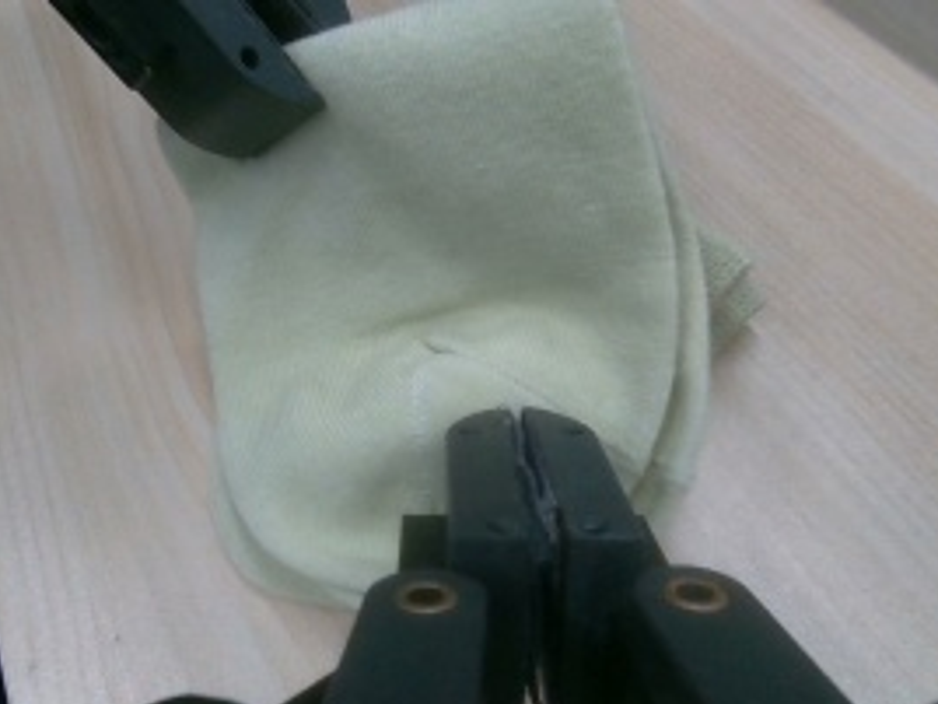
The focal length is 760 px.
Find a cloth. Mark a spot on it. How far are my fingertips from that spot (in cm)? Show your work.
Where the fingertips would meet: pixel (503, 464), depth ≈ 11.2 cm
Cloth: pixel (463, 264), depth ≈ 10.5 cm
Ahead = object depth − fingertip depth = 10.5 − 11.2 = -0.7 cm
Right of the fingertips ≈ -0.6 cm
Down from the fingertips ≈ -2.8 cm
Distance = √(ahead² + right² + down²) = √((-0.7)² + (-0.6)² + (-2.8)²) = 2.9 cm
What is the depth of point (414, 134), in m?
0.11
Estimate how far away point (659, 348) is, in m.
0.10
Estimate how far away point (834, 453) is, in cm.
12.6
